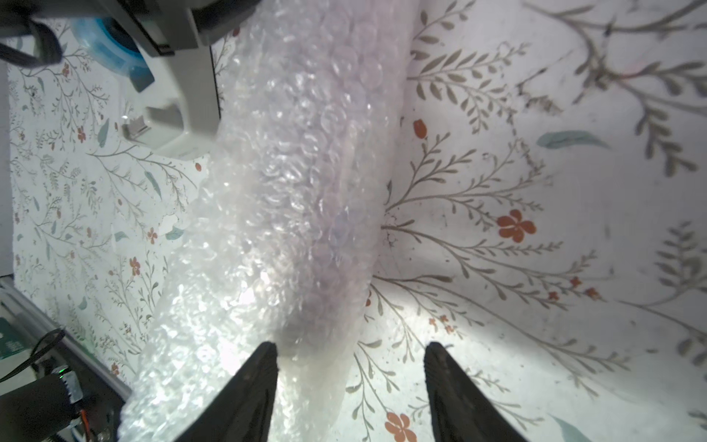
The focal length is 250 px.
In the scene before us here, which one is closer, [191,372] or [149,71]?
[191,372]

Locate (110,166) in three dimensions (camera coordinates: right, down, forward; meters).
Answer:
(-0.254, -0.049, 0.260)

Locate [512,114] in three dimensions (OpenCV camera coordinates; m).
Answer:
(0.073, -0.043, 0.111)

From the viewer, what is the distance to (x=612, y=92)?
0.319 feet

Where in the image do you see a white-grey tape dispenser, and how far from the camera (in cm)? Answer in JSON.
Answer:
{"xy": [171, 115], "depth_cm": 16.3}

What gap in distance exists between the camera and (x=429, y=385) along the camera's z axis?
0.300 ft

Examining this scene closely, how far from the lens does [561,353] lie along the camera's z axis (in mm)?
109

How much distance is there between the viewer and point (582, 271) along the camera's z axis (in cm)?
10.5

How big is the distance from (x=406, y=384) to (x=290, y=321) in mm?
80

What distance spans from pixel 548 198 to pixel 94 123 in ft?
1.342

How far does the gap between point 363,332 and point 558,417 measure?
0.096 metres

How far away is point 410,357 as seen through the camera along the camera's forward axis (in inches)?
5.44

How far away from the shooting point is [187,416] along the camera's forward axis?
11.3 cm

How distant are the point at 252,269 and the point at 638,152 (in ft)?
0.532

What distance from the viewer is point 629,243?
0.321 feet

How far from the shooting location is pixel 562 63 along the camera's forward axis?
103 mm

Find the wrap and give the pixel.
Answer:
[298,172]

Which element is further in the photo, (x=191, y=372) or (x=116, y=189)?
(x=116, y=189)
